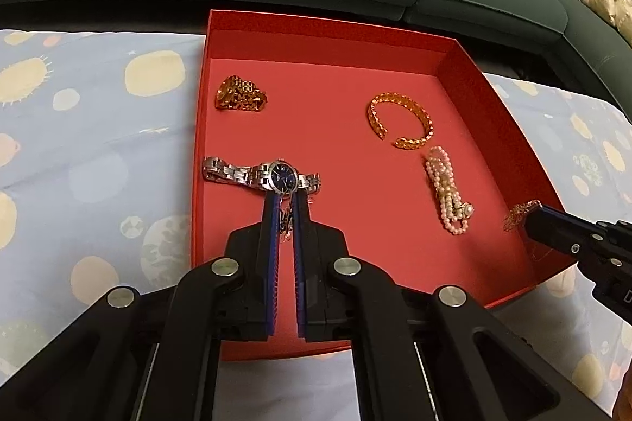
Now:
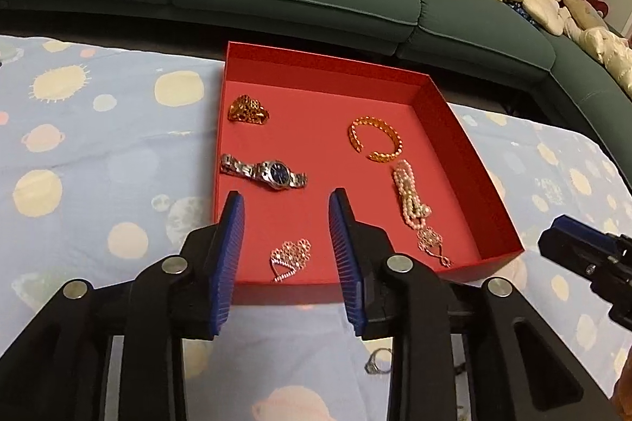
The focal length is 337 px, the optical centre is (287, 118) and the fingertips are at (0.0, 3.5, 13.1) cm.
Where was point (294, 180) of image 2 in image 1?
[303, 184]
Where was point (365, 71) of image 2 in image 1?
[380, 37]
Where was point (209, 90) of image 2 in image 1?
[191, 72]
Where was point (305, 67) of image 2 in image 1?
[307, 35]
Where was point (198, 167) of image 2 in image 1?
[178, 174]
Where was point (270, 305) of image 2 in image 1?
[285, 357]
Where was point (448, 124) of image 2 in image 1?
[483, 97]
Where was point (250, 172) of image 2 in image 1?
[245, 178]
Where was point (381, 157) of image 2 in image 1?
[410, 143]
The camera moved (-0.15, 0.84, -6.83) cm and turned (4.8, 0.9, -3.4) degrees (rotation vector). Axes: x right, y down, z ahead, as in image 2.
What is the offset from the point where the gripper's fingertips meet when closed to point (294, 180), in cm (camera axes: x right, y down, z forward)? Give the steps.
Match in image 1: (303, 184)
Lens distortion: small
Without the rotation = (303, 184) rotated by (-4.8, -0.9, 3.4) degrees = (293, 215)
Shift in y = 215 - 180 = 35 px
Pixels from centre = 215 - 118 = 97 px
Depth = (focal length × move down - pixels from centre × move ahead) / shift = (337 × 0.84 - 97 × (-6.83)) / 35 = (283.08 - (-662.51)) / 35 = 945.59 / 35 = 27.0 cm
Right of the camera = (x - centre x) × depth / focal length = (294 - 287) × 27.0 / 337 = 0.6 cm
Down from the camera = (y - centre y) × depth / focal length = (180 - 118) × 27.0 / 337 = 5.0 cm
Offset = (right, down, depth) - fingertips = (0.6, 5.0, 27.0) - (0.0, 3.5, 13.1) = (0.6, 1.5, 13.9) cm
Between the fingers? no
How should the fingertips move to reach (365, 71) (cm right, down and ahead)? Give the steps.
Match in image 1: (380, 37)
Lens distortion: too large to triangulate
Depth ≈ 36.9 cm
Right of the camera ≈ 8.7 cm
Down from the camera ≈ -5.2 cm
Offset = (right, down, depth) - fingertips = (8.7, -5.2, 36.9) - (0.0, 3.5, 13.1) = (8.7, -8.7, 23.8) cm
Between the fingers? no
